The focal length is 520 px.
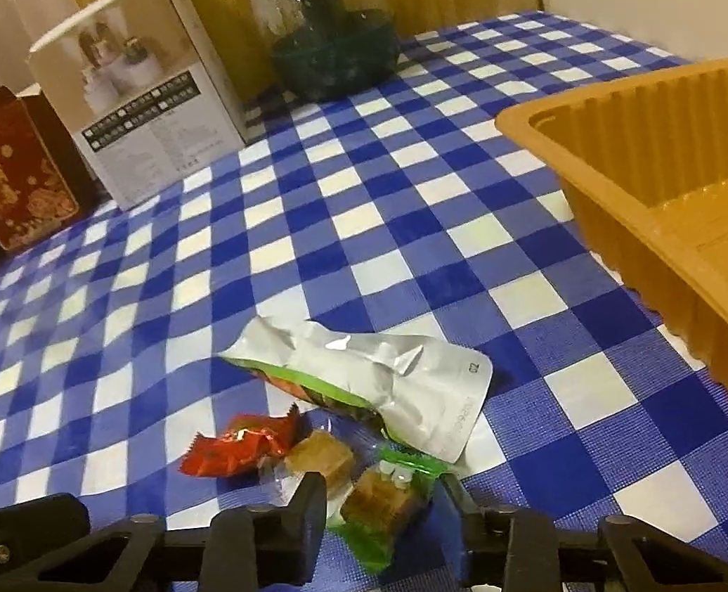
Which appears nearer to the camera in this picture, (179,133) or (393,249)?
(393,249)

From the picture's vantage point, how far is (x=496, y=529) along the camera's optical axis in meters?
0.09

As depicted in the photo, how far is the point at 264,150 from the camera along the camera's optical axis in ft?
1.41

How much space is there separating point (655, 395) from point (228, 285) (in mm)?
231

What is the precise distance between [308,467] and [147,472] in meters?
0.09

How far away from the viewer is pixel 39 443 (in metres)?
0.25

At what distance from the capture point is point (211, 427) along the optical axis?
0.728 ft

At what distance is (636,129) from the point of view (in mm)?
223

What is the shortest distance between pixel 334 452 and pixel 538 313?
10.4 cm

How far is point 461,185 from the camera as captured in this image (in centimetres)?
30.5

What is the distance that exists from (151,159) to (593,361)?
393mm

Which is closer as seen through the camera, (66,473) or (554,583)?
(554,583)

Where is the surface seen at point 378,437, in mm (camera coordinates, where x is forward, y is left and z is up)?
(189, -5, -52)

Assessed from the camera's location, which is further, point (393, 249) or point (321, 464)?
point (393, 249)

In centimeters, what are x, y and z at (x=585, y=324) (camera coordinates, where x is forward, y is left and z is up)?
(20.3, -9.1, -1.0)

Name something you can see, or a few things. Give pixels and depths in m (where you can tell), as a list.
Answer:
- silver-green pouch (379, 384): 0.188 m
- clear-wrapped brown sweet (317, 455)
- green-wrapped brown sweet (383, 498): 0.159 m
- red candy (239, 445): 0.187 m
- orange tray (611, 211): 0.152 m

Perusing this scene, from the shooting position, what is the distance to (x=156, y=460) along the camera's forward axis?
0.716ft

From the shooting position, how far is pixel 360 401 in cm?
17.9
